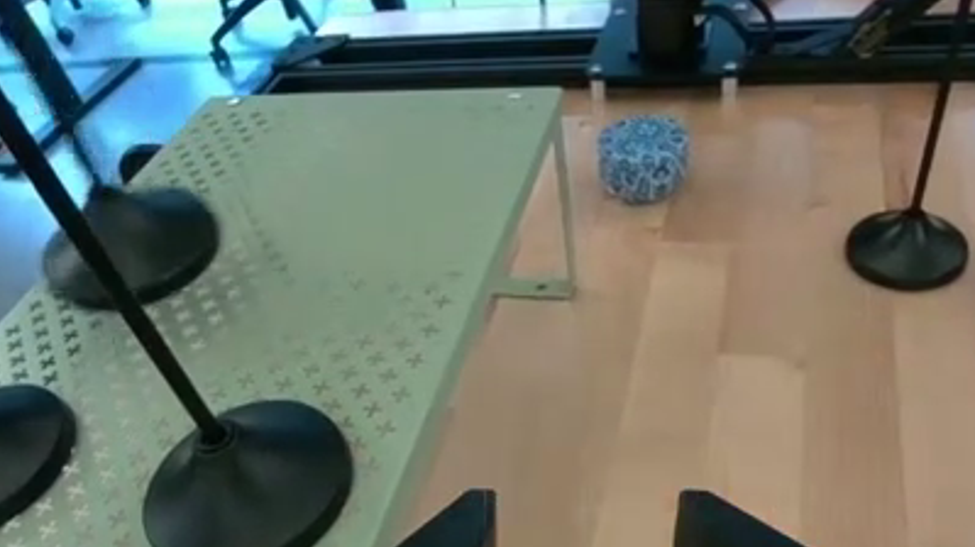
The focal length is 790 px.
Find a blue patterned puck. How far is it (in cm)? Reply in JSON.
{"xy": [641, 145], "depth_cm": 54.7}
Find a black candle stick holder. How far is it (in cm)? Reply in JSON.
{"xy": [250, 484], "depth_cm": 24.2}
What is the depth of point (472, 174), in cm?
37.2
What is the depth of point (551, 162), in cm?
61.5
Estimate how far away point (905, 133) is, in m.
0.575
